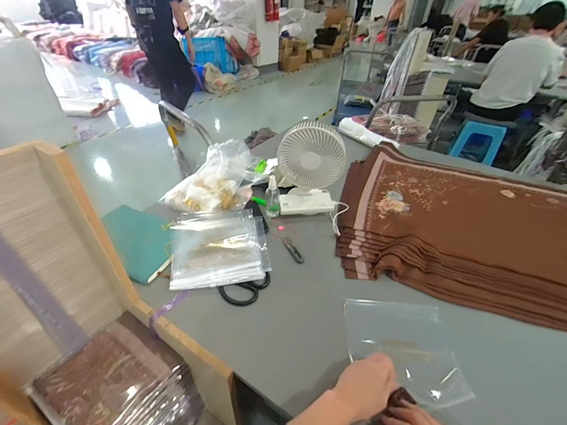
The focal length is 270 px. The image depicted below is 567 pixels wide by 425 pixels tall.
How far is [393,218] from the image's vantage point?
0.81 m

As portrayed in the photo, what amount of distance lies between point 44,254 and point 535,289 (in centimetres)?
105.8

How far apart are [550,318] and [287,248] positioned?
2.079 feet

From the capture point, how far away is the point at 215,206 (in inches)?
30.81

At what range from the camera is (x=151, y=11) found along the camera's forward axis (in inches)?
84.23

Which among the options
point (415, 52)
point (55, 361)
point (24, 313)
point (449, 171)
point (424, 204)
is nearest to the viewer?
point (24, 313)

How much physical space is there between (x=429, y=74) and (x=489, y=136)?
2.324ft

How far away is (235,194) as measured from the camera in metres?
0.88

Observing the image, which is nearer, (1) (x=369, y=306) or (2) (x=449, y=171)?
(1) (x=369, y=306)

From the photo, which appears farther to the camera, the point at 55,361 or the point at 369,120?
the point at 369,120

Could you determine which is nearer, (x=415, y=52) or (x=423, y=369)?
(x=423, y=369)

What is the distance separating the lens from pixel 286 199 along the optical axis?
0.80 m

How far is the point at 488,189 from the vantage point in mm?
1049

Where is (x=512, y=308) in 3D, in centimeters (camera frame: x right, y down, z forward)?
(54.4, 22.9, 62.9)

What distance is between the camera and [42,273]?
455 millimetres

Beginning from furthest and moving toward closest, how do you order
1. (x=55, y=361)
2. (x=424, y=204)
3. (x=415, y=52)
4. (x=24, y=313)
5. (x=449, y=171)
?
(x=415, y=52) → (x=449, y=171) → (x=424, y=204) → (x=55, y=361) → (x=24, y=313)

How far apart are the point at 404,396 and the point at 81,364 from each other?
61.8cm

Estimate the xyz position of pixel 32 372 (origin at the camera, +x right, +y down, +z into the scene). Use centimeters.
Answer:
(-46.8, 29.8, 50.1)

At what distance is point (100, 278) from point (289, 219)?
0.48 m

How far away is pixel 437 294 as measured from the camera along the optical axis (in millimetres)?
636

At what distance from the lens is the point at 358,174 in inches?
39.38

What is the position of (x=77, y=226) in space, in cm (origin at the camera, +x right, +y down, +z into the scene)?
(-35.8, 2.5, 46.5)

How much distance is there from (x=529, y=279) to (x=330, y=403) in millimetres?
641
